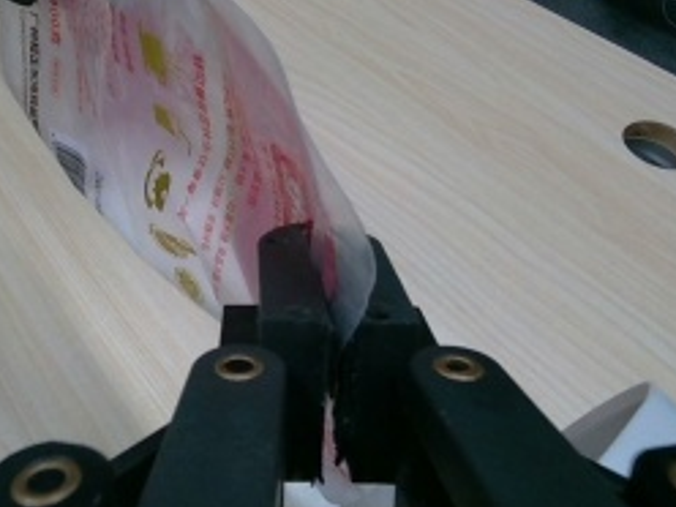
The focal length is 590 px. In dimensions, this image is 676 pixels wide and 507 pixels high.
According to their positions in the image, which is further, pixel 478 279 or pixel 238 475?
pixel 478 279

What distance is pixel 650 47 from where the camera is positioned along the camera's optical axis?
1.583m

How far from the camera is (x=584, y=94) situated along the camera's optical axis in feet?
1.548

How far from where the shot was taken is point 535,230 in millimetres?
385

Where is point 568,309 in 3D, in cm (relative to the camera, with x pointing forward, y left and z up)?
(35.3, -12.8, -3.1)

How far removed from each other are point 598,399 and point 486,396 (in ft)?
0.932

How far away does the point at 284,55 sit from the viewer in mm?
467

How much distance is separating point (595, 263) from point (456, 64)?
7.76 inches

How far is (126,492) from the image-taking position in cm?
6.1

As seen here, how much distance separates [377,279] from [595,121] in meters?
0.416

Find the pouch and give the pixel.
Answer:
[164,115]

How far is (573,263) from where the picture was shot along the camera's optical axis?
1.225 ft

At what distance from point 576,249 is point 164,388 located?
0.256 m

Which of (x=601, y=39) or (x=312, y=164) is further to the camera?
(x=601, y=39)

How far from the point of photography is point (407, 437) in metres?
0.078

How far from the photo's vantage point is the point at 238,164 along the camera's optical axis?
125 millimetres

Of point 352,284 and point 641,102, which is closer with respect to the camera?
point 352,284

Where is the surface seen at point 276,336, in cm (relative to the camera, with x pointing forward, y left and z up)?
(7.7, 0.8, -1.1)
